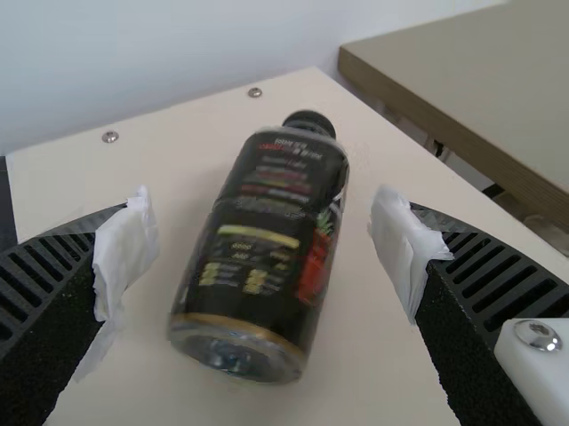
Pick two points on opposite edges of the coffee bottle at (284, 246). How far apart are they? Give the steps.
True span ≈ 6.1 cm
Edge pixels: (205, 223), (332, 261)
Span in pixels = √((332 − 205)² + (261 − 223)²) = 133 px
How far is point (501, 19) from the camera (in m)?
0.474
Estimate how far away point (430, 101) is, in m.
0.340
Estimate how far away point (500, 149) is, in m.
0.295
